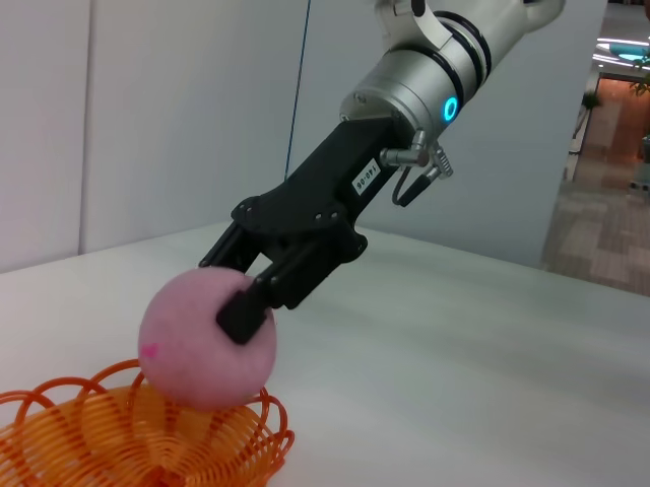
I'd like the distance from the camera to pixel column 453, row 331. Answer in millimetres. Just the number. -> 526
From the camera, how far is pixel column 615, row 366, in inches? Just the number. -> 19.7
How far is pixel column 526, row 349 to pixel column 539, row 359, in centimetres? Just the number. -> 1.7
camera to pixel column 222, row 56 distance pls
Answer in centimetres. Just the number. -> 69.3
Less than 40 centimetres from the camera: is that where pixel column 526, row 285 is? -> No
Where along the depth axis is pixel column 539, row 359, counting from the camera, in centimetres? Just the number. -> 49.4
